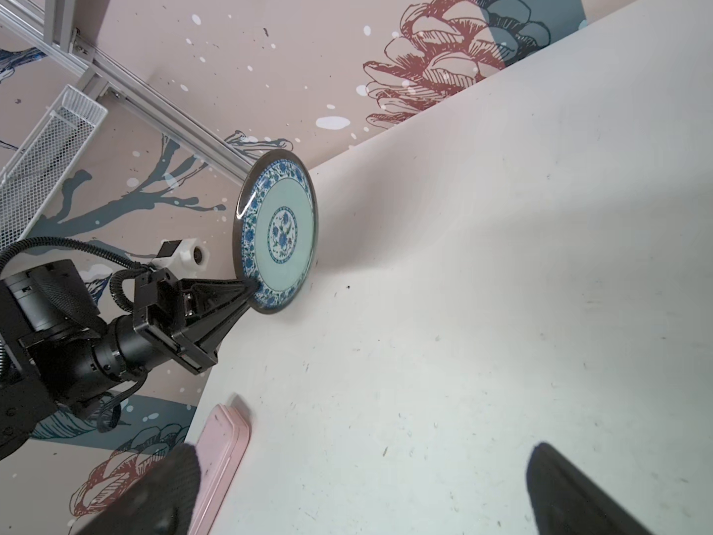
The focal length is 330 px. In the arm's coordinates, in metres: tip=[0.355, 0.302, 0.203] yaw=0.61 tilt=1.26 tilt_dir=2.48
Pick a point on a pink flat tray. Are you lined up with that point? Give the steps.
Pink flat tray: at (220, 471)
Going straight down, the gripper lands at: (566, 506)
Offset right in the picture ≈ -0.384 m
Offset up in the picture ≈ 0.057 m
Picture right, in the arm's axes = (cos(yaw), sin(yaw)) = (cos(0.61), sin(0.61)) = (0.820, 0.573)
Picture up, in the arm's axes = (-sin(yaw), cos(yaw)) = (-0.573, 0.820)
Move = offset right · picture right + offset up · picture up = -0.384 · (0.820, 0.573) + 0.057 · (-0.573, 0.820) = (-0.348, -0.173) m
Target = tip + move = (0.355, 0.302) + (-0.348, -0.173) = (0.007, 0.129) m
Length of the move = √((-0.348)² + (-0.173)²) = 0.389 m
Lined up (within 0.02 m)? 0.389 ≥ 0.02, so no
